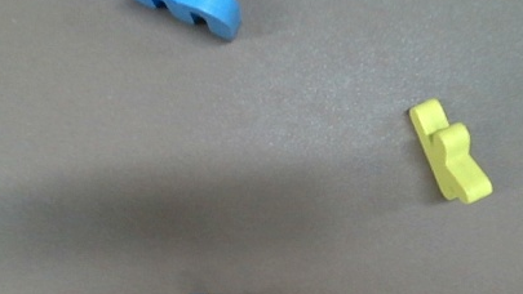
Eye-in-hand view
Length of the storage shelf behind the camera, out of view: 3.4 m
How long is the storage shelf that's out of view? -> The storage shelf is noted as 3.4 m long.
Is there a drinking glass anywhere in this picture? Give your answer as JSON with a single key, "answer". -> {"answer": "no"}
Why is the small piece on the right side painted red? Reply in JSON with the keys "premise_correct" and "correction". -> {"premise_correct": false, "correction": "The small piece on the right is yellow, not red."}
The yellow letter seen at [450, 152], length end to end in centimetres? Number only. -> 3.6
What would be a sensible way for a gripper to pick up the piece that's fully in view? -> Close the jaws gently on opposite sides of its narrow body, then lift it straight up.
